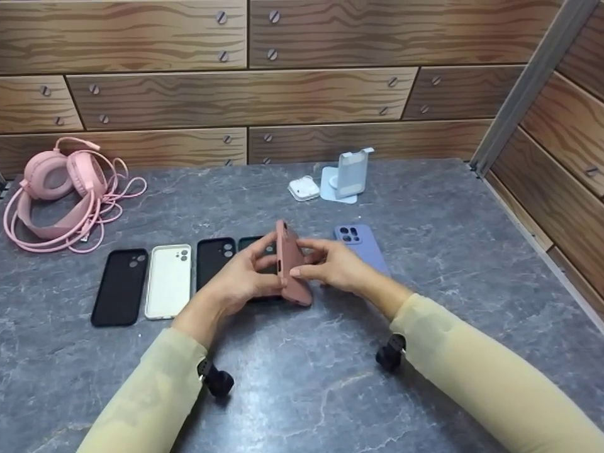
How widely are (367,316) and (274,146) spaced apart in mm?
434

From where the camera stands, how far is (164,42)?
588 millimetres

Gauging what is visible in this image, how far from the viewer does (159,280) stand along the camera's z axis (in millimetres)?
581

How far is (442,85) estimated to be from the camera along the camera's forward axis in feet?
2.546

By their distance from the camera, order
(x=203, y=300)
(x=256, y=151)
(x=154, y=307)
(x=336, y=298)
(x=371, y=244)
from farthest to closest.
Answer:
(x=256, y=151)
(x=371, y=244)
(x=336, y=298)
(x=154, y=307)
(x=203, y=300)

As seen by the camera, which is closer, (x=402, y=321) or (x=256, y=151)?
(x=402, y=321)

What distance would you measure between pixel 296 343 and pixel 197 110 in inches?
19.76

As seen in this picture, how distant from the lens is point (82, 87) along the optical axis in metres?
0.612

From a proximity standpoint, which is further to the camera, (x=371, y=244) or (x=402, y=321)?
(x=371, y=244)

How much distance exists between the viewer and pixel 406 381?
0.536 meters

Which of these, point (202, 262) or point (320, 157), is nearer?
point (202, 262)

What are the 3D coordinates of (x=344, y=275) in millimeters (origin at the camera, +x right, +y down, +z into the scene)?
(61, 74, 529)

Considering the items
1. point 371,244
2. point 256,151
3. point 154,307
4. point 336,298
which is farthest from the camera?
point 256,151

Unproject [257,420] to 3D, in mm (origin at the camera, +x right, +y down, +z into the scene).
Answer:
(-60, 264, 466)

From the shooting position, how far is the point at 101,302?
0.535 metres

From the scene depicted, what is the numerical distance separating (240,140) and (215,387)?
1.732 feet

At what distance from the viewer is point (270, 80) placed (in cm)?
68.2

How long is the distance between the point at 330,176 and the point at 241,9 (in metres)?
0.398

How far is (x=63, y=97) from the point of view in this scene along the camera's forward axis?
615mm

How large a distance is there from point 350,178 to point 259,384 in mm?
454

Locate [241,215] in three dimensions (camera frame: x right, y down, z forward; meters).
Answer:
(-0.127, -0.022, 0.711)

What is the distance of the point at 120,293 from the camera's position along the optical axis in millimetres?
549

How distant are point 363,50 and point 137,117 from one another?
18.76 inches
